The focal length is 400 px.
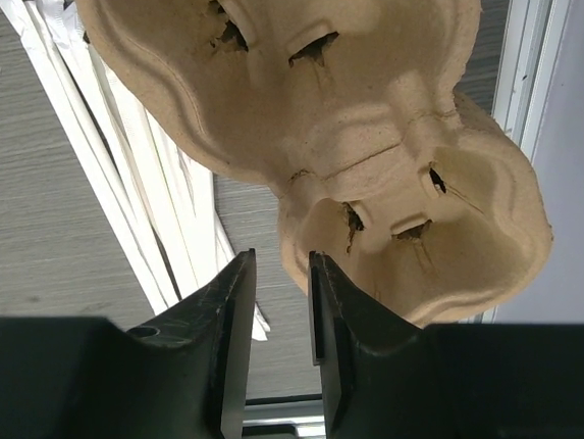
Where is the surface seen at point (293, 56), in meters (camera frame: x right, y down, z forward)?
(0.000, -0.065, 0.158)

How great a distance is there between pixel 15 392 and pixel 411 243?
0.20m

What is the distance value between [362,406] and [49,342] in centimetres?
4.5

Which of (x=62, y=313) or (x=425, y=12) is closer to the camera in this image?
(x=425, y=12)

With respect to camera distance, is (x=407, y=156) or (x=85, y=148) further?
(x=85, y=148)

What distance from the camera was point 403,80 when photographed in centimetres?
12.9

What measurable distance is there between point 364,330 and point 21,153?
24.0 cm

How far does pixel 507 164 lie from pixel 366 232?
8.4cm

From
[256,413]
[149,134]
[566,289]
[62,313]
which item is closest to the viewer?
[149,134]

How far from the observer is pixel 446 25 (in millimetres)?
114

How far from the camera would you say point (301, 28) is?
0.15 meters

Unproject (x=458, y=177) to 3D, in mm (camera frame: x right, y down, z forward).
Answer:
(72, -18, 172)

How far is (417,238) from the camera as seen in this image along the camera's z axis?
8.20 inches

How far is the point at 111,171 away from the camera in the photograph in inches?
9.30

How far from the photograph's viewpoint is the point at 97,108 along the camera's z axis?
0.21 meters

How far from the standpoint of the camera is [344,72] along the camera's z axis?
13.9 centimetres

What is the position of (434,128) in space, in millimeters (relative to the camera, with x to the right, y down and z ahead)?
(50, -32, 138)

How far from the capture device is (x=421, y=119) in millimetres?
136

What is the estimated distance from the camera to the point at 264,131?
150 mm

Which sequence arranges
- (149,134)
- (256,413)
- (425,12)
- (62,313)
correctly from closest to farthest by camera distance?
(425,12) → (149,134) → (62,313) → (256,413)

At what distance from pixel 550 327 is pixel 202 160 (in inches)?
4.78

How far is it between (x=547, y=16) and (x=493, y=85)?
0.05 meters

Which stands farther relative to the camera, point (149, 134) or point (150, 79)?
point (149, 134)
